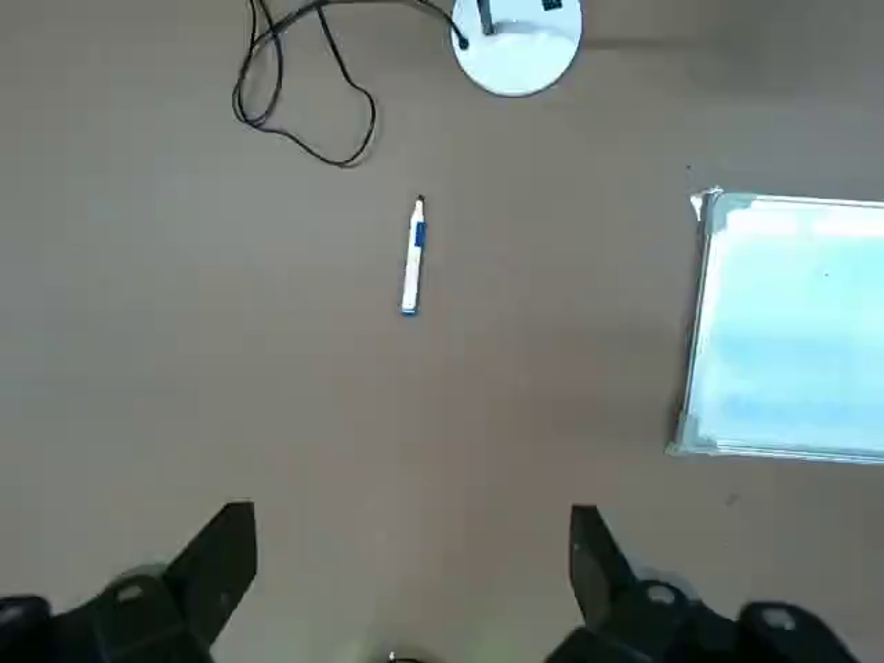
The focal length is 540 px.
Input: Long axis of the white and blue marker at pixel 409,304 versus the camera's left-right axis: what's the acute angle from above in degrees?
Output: 84°
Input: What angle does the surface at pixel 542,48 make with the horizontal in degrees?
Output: 1°
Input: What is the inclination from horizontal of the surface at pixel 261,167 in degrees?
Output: 0°
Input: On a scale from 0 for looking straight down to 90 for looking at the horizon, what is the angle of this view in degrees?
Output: 7°
